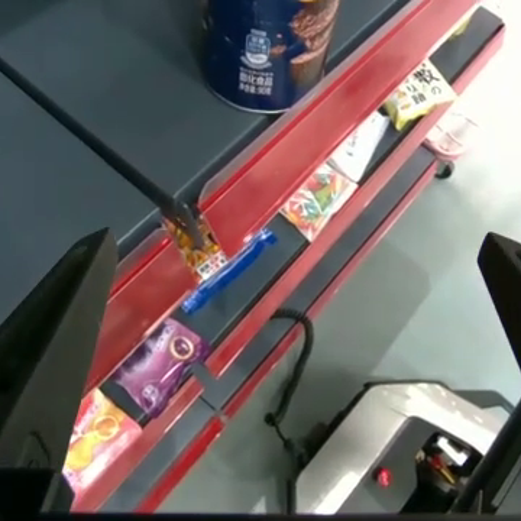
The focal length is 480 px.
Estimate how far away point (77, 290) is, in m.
0.10
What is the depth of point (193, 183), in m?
0.23
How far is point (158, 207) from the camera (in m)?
0.24
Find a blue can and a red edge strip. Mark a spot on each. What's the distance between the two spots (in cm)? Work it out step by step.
Blue can: at (268, 35), depth ≈ 20.7 cm
Red edge strip: at (242, 207), depth ≈ 25.3 cm
Offset across the image ≈ 7.1 cm
Depth offset = 25.3 - 20.7 = 4.6 cm
Straight-line distance = √(offset across the image² + depth offset²) = √(7.1² + 4.6²) = 8.5 cm
